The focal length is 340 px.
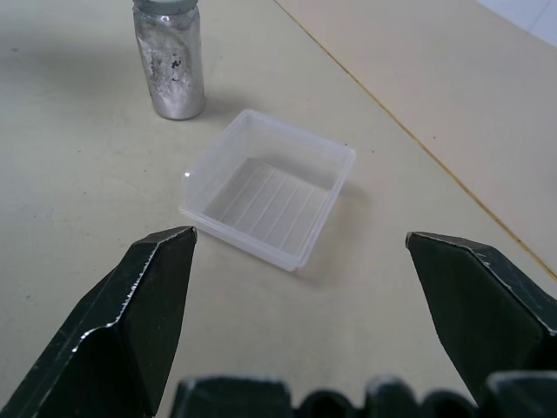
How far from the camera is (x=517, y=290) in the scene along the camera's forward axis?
2.50 inches

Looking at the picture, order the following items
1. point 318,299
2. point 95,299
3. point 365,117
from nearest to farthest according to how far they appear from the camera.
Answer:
1. point 95,299
2. point 318,299
3. point 365,117

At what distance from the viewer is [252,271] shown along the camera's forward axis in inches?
9.34

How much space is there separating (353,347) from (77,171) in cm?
24.6

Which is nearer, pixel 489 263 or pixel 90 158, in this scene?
pixel 489 263

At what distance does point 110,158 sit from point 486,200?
1.079 ft

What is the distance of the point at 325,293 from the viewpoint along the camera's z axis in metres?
0.229

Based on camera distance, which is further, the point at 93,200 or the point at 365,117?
the point at 365,117

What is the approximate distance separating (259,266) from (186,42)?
0.618ft

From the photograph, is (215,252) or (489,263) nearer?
(489,263)

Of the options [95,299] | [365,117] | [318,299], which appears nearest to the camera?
[95,299]

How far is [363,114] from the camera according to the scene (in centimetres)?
36.7

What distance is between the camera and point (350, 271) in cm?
24.1

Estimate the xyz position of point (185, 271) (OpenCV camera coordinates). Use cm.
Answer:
(-2.4, 1.7, 9.4)

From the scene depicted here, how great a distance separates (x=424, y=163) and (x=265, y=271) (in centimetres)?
19.5

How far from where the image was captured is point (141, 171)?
28.4 centimetres

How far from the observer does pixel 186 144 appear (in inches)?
12.23

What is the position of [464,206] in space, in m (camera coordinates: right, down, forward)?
(0.165, -0.002, 0.298)

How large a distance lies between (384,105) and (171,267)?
1.175ft

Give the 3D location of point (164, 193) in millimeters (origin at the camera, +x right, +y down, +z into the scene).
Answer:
(-86, -12, 272)

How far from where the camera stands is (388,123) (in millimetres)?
363

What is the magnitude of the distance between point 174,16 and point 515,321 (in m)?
0.284

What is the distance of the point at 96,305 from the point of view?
2.41 inches
